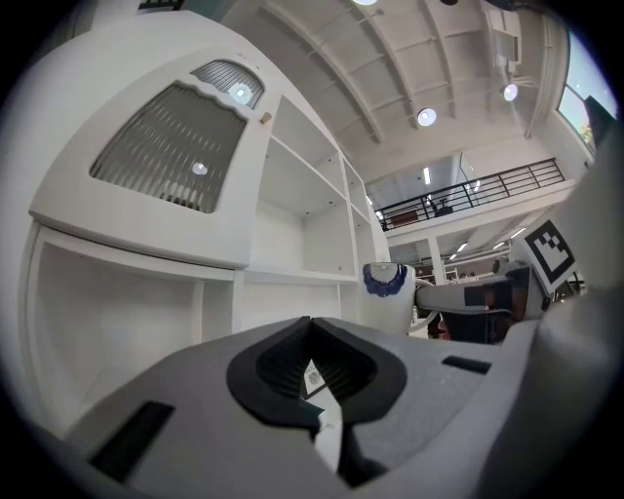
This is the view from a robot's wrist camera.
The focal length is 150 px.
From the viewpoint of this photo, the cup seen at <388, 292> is 151 millimeters away.
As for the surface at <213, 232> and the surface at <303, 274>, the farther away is the surface at <303, 274>.
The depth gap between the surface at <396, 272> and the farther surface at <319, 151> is 528 millimeters.
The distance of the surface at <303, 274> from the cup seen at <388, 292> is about 213 millimeters.
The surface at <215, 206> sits 178 millimeters from the camera.
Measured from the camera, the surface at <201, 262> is 157 millimeters away.
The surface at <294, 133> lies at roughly 575 millimeters from the camera.
